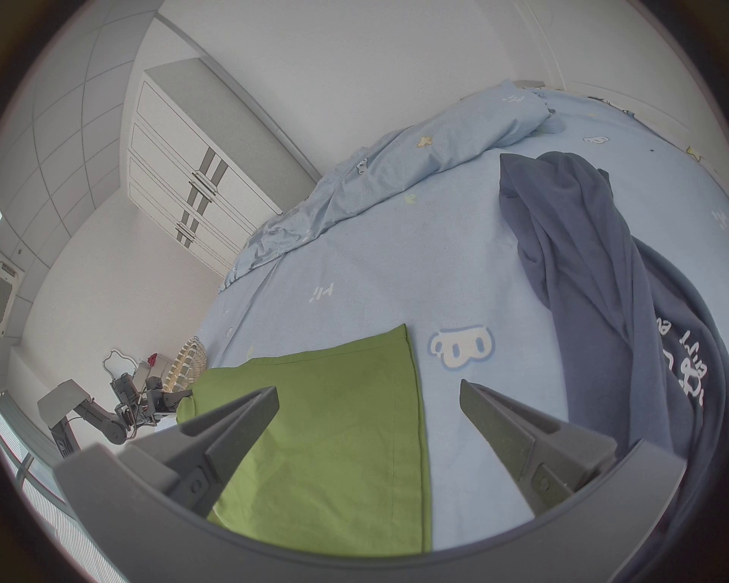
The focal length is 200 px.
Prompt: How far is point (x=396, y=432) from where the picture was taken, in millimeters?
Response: Approximately 127 millimeters.

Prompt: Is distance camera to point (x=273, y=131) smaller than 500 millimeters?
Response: No.

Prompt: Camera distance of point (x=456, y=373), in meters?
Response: Approximately 0.132 meters.

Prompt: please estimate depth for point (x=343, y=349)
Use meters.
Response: Approximately 0.209 meters.

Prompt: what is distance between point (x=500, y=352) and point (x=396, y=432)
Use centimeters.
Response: Approximately 9.7 centimeters.

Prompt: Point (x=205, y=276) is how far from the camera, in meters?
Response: Approximately 2.195 meters.

